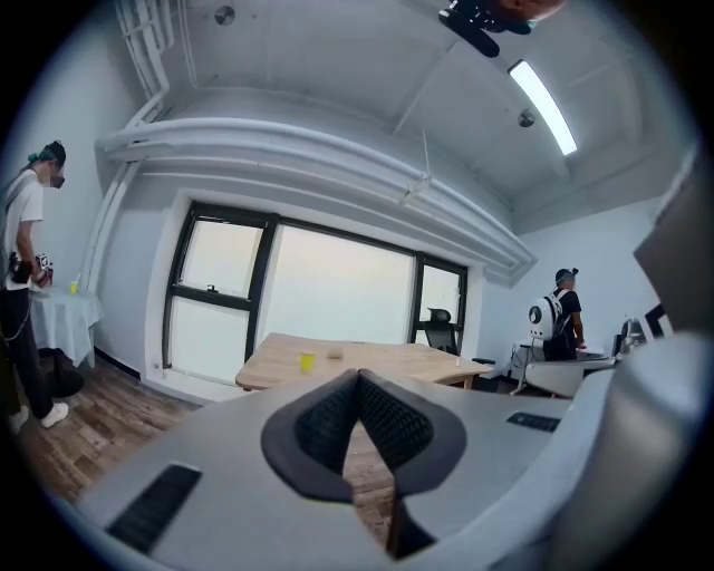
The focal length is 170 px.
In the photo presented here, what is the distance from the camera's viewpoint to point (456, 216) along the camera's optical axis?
56.74 inches

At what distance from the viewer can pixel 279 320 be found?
1462 millimetres

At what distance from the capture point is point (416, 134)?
1.62m

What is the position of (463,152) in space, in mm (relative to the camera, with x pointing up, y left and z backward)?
(1786, -1495, -1757)

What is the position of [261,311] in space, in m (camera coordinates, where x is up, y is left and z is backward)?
(-0.284, 0.857, -1.408)

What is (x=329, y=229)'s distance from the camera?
64.60 inches

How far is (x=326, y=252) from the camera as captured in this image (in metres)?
1.67

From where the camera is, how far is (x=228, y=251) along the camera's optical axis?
1.34m

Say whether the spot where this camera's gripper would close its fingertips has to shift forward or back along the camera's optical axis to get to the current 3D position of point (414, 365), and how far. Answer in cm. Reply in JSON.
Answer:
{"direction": "forward", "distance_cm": 76.6}

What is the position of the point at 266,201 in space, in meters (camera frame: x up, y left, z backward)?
(0.654, 0.735, -1.215)

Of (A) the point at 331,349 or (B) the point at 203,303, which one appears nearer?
(A) the point at 331,349

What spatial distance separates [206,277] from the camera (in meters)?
1.26

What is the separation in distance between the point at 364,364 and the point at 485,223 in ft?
5.62

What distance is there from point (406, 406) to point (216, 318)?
174.6cm

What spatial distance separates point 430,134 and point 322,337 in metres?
2.73

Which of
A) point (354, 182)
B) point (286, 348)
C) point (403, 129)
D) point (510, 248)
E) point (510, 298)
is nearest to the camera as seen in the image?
point (286, 348)

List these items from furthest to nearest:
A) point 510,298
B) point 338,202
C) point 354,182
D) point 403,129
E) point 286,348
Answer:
point 510,298
point 403,129
point 338,202
point 354,182
point 286,348

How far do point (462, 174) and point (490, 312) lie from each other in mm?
2027

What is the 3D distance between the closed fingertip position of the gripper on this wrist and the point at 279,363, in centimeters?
69.5

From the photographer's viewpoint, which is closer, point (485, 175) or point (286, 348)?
point (286, 348)

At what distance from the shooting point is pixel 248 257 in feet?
4.59

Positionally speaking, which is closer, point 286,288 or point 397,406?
point 397,406

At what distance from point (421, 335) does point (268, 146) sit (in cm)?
228.5

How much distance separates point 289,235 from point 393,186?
1.05 meters

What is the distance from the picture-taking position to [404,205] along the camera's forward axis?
141.6 cm

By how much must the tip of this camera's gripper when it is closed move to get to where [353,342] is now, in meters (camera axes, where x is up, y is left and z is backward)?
(-0.433, 0.028, -1.156)

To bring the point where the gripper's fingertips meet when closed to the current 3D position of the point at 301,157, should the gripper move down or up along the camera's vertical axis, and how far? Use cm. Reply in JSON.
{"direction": "up", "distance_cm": 91.1}
